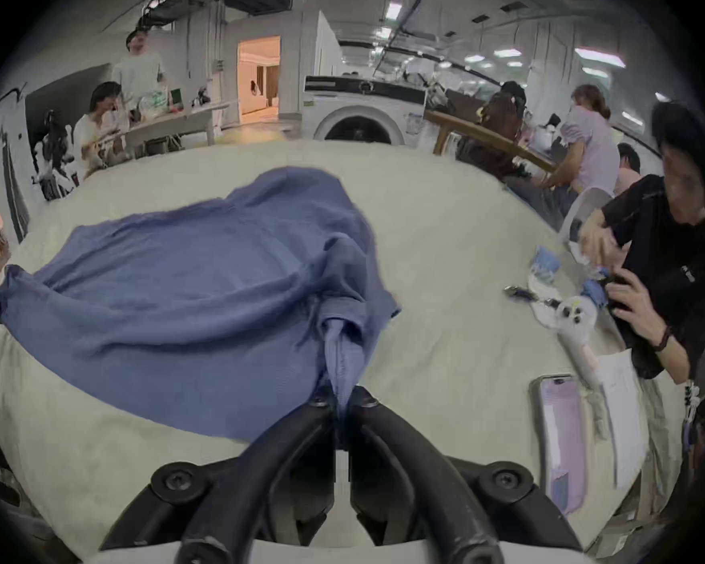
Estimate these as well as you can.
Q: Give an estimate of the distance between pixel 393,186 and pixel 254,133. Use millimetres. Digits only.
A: 1724
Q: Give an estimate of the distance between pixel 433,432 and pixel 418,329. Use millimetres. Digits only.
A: 95
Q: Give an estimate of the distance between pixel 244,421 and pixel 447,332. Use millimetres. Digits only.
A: 193
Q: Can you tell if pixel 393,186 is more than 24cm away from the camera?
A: yes
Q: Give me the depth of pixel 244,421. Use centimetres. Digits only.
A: 12.6
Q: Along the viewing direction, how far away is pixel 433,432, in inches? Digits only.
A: 5.7
